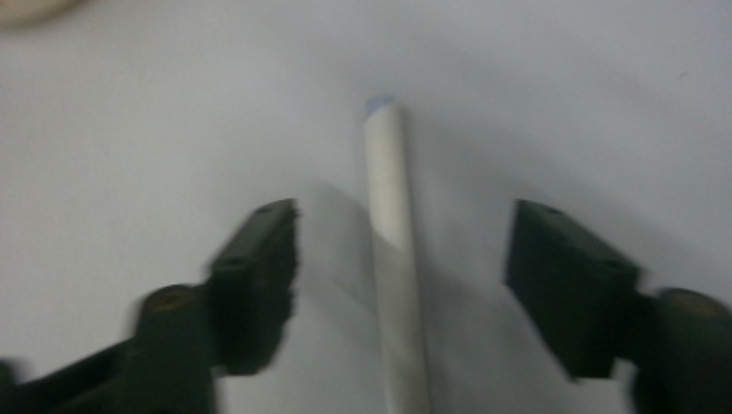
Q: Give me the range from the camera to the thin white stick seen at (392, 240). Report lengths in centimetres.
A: 12 centimetres.
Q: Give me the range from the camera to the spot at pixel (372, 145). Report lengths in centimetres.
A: 13 centimetres.
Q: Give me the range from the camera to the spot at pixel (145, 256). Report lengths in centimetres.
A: 13 centimetres.
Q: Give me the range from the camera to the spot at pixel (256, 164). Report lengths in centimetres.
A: 13 centimetres.
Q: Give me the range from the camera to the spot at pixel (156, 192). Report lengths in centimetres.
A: 13 centimetres.
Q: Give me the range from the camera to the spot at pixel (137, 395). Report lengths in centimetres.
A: 5 centimetres.
